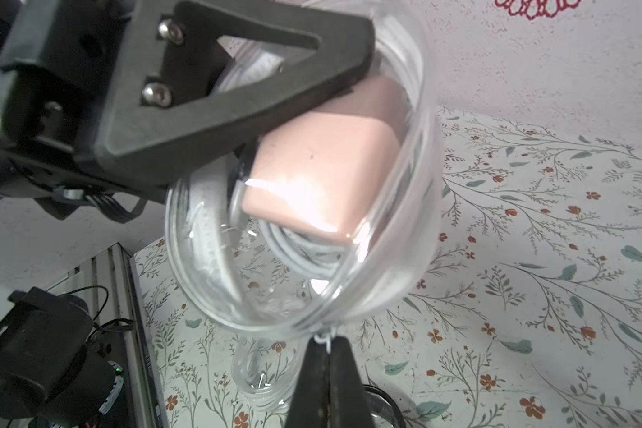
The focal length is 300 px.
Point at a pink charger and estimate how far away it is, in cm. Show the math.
Location: (325, 158)
Endpoints: (297, 232), (351, 89)
Apparent size = √((351 − 297)² + (232 − 89)²) = 153 px
True size ≈ 4.4 cm
Distance = focal length × true size ÷ apparent size = 300 × 4.4 ÷ 153 = 8.6 cm
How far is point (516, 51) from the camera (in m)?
0.570
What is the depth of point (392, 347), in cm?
32.8
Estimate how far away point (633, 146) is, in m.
0.474
